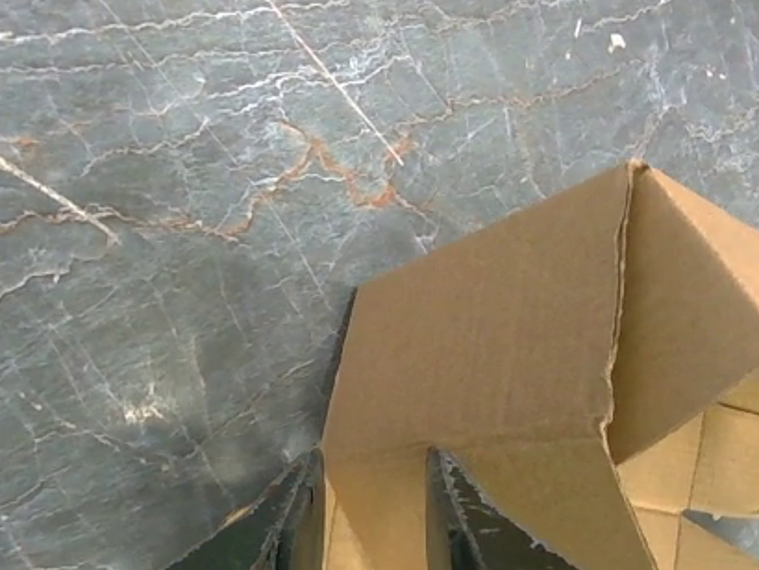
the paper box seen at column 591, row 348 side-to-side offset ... Right: 1.6 in
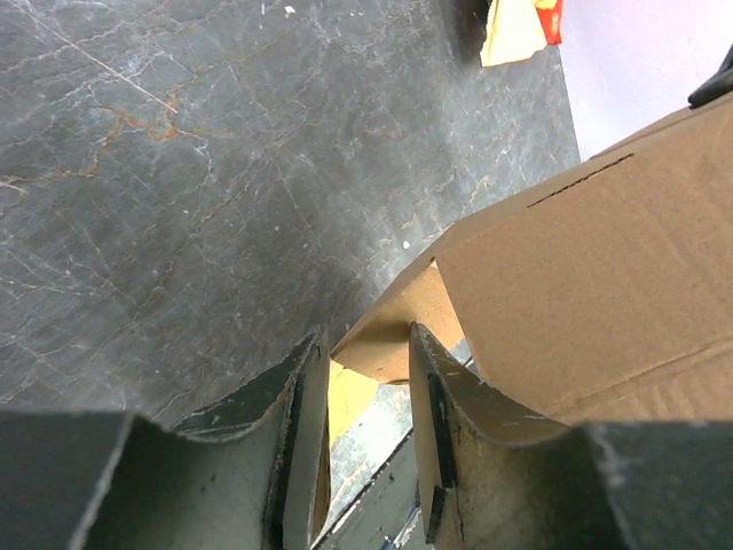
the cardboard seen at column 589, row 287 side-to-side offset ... Right: 2.5 in
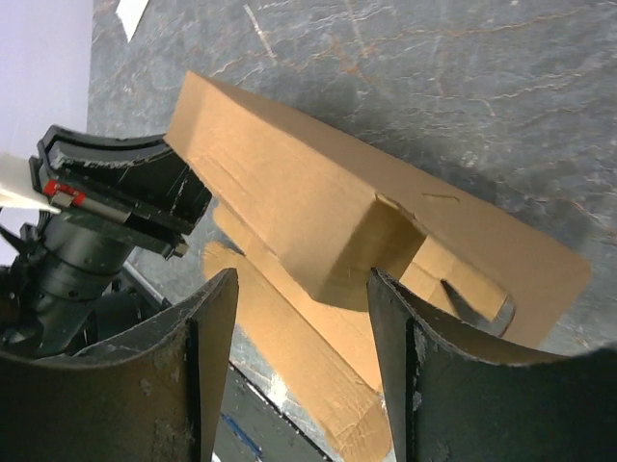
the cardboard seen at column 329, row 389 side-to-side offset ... Right: 0.8 in
